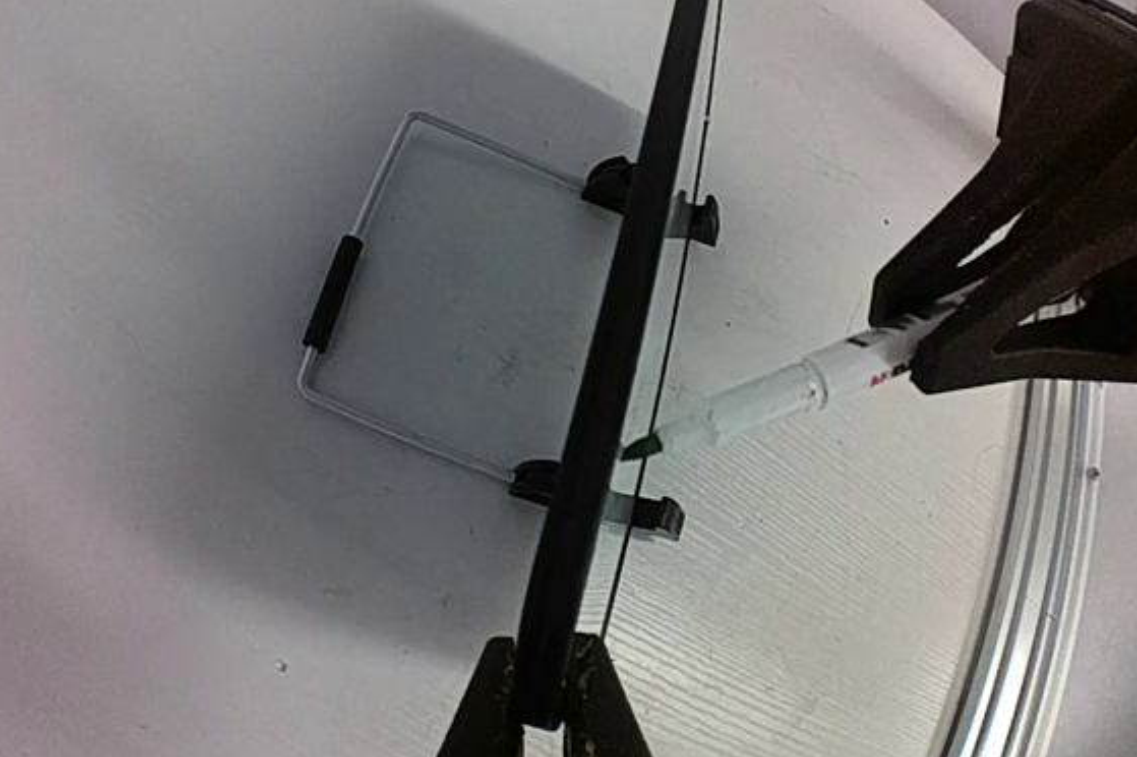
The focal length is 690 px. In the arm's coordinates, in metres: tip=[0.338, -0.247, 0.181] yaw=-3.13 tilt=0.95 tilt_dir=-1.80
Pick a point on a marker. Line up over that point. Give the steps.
Marker: pixel (784, 403)
Going straight down, the gripper lands at: (413, 636)
Gap right in the picture: about 0.036 m
Gap up in the picture: about 0.040 m
Picture right, in the arm's axes = (cos(yaw), sin(yaw)) = (cos(-3.13), sin(-3.13)) = (-1.000, -0.012)
Picture up, in the arm's axes = (-sin(yaw), cos(yaw)) = (0.012, -1.000)
Move = gap right * picture right + gap up * picture up = 0.036 * (-1.000, -0.012) + 0.040 * (0.012, -1.000) = (-0.036, -0.040) m
Goal = tip + move = (0.338, -0.247) + (-0.036, -0.040) = (0.302, -0.287) m
Distance to move = sqrt((-0.036)^2 + (-0.040)^2) = 0.054 m
Lined up before moving (within 0.02 m)? 0.054 >= 0.02, so no
